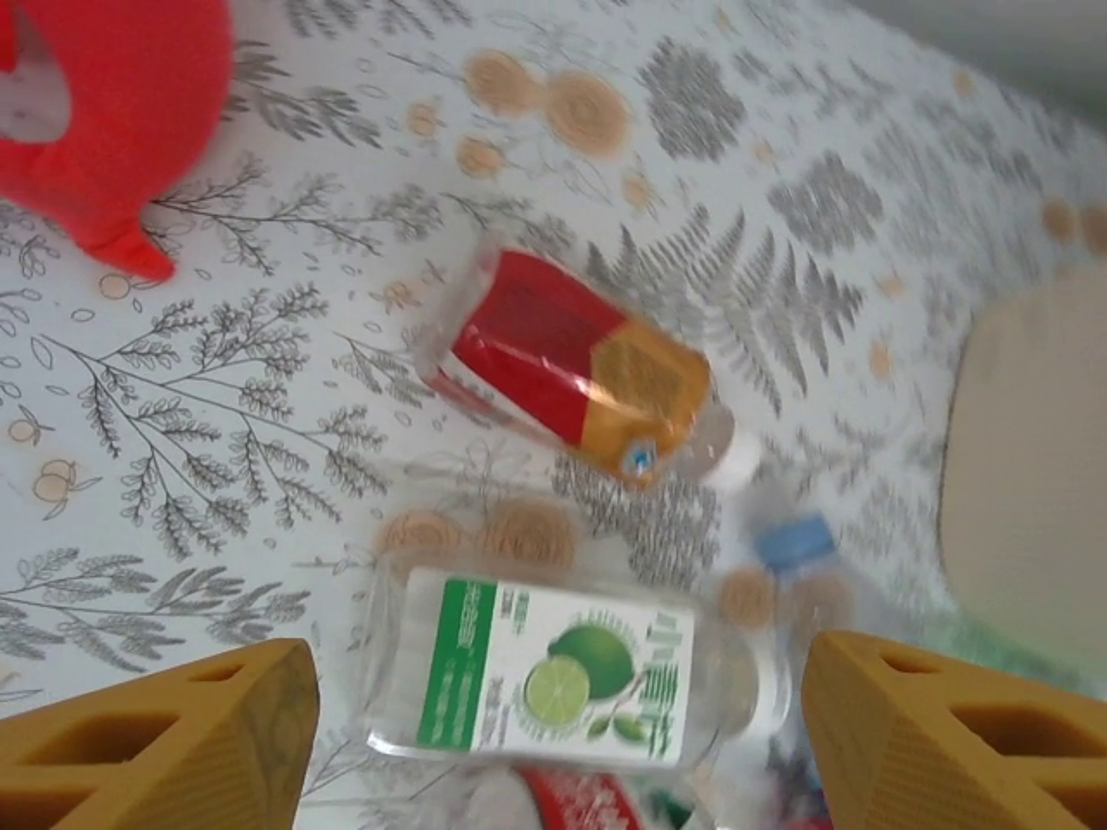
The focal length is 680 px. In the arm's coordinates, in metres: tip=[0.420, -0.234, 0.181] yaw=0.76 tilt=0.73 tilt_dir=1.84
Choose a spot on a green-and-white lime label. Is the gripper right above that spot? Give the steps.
Green-and-white lime label: pixel (563, 671)
Going straight down, the gripper lands at: (400, 599)
Error right in the image ≈ 0.053 m
Error up in the image ≈ -0.024 m
Image right, in the arm's axes = (cos(yaw), sin(yaw)) = (cos(0.76), sin(0.76)) = (0.725, 0.689)
Image up, in the arm's axes = (-sin(yaw), cos(yaw)) = (-0.689, 0.725)
Move = error right × image right + error up × image up = 0.053 × (0.725, 0.689) + (-0.024) × (-0.689, 0.725) = (0.055, 0.019) m
Target = tip + move = (0.420, -0.234) + (0.055, 0.019) = (0.475, -0.215) m
Distance to move = √(0.055² + 0.019²) = 0.058 m
Lined up (within 0.02 m)? 0.058 ≥ 0.02, so no
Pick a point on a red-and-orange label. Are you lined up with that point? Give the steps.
Red-and-orange label: pixel (571, 367)
Going straight down, the gripper lands at: (400, 599)
Error right in the image ≈ 0.050 m
Error up in the image ≈ 0.074 m
Image right, in the arm's axes = (cos(yaw), sin(yaw)) = (cos(0.76), sin(0.76)) = (0.725, 0.689)
Image up, in the arm's axes = (-sin(yaw), cos(yaw)) = (-0.689, 0.725)
Move = error right × image right + error up × image up = 0.050 × (0.725, 0.689) + 0.074 × (-0.689, 0.725) = (-0.015, 0.088) m
Target = tip + move = (0.420, -0.234) + (-0.015, 0.088) = (0.405, -0.146) m
Distance to move = √((-0.015)² + 0.088²) = 0.089 m
Lined up (within 0.02 m)? 0.089 ≥ 0.02, so no
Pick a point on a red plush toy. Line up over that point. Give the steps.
Red plush toy: pixel (121, 104)
Going straight down, the gripper lands at: (400, 599)
Error right in the image ≈ -0.090 m
Error up in the image ≈ 0.153 m
Image right, in the arm's axes = (cos(yaw), sin(yaw)) = (cos(0.76), sin(0.76)) = (0.725, 0.689)
Image up, in the arm's axes = (-sin(yaw), cos(yaw)) = (-0.689, 0.725)
Move = error right × image right + error up × image up = -0.090 × (0.725, 0.689) + 0.153 × (-0.689, 0.725) = (-0.171, 0.049) m
Target = tip + move = (0.420, -0.234) + (-0.171, 0.049) = (0.249, -0.185) m
Distance to move = √((-0.171)² + 0.049²) = 0.178 m
Lined up before the move (within 0.02 m)? 0.178 ≥ 0.02, so no
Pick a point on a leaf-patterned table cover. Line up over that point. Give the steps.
Leaf-patterned table cover: pixel (227, 417)
Going straight down, the gripper lands at: (400, 599)
Error right in the image ≈ -0.056 m
Error up in the image ≈ 0.063 m
Image right, in the arm's axes = (cos(yaw), sin(yaw)) = (cos(0.76), sin(0.76)) = (0.725, 0.689)
Image up, in the arm's axes = (-sin(yaw), cos(yaw)) = (-0.689, 0.725)
Move = error right × image right + error up × image up = -0.056 × (0.725, 0.689) + 0.063 × (-0.689, 0.725) = (-0.084, 0.007) m
Target = tip + move = (0.420, -0.234) + (-0.084, 0.007) = (0.336, -0.227) m
Distance to move = √((-0.084)² + 0.007²) = 0.084 m
Lined up before the move (within 0.02 m)? 0.084 ≥ 0.02, so no
